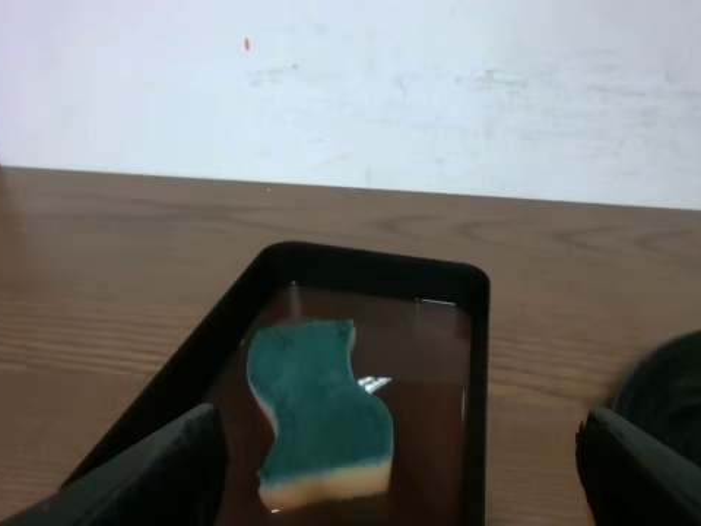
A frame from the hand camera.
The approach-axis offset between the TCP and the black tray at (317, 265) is 29.1 cm.
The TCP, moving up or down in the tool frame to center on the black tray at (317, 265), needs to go 10.6 cm down.
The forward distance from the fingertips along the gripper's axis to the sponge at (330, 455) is 10.3 cm.
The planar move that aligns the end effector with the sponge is 3.7 cm left and 12.1 cm down.
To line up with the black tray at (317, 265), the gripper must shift left.
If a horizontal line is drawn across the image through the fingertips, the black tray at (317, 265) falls above it.
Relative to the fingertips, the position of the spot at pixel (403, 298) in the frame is higher.
